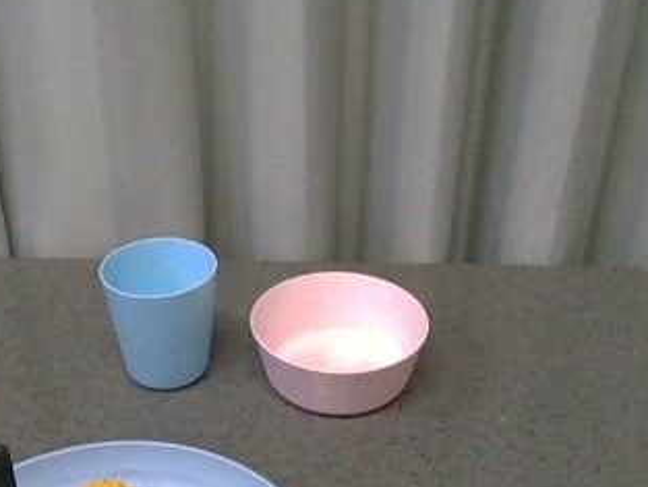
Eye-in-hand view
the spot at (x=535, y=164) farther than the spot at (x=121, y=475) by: 238 mm
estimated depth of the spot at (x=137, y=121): 650 mm
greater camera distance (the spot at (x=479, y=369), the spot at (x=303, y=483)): the spot at (x=479, y=369)
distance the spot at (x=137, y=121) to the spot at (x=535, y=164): 325 mm
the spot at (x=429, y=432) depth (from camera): 521 mm
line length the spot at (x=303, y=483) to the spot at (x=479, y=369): 167 mm
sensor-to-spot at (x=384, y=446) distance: 509 mm
